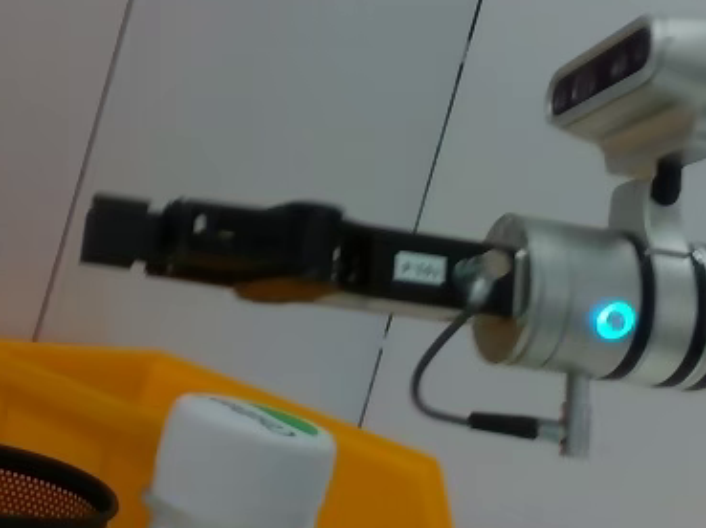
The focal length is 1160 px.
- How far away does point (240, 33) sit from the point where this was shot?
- Roughly 26.9 inches
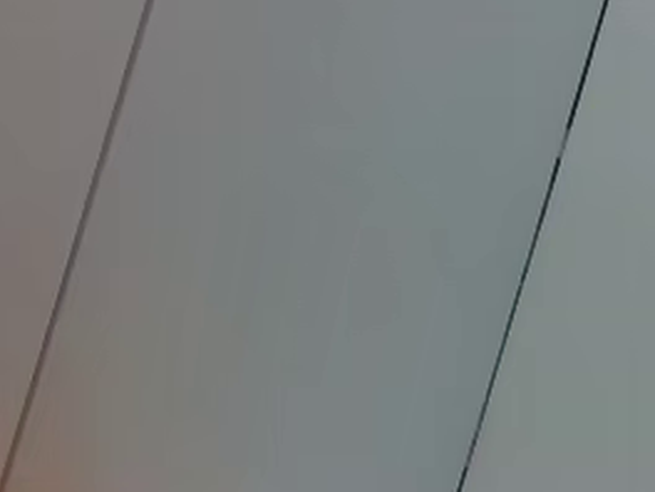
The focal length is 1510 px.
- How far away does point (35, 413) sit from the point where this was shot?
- Roughly 24.2 inches
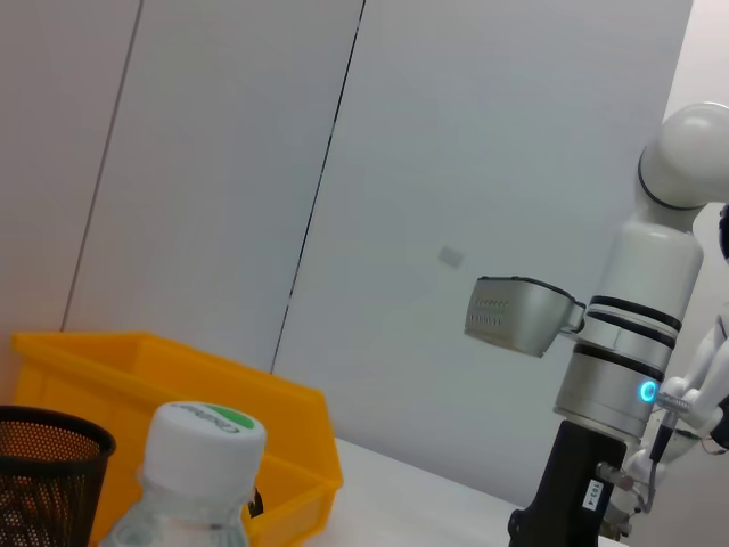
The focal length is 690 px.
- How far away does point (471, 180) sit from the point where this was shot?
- Roughly 34.9 inches
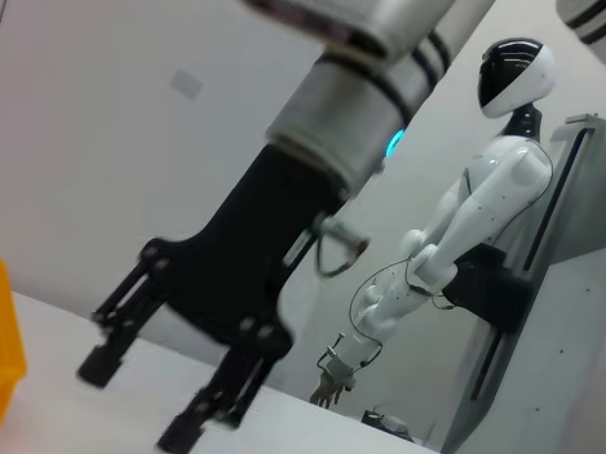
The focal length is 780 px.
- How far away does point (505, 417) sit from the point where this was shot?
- Roughly 79.5 inches
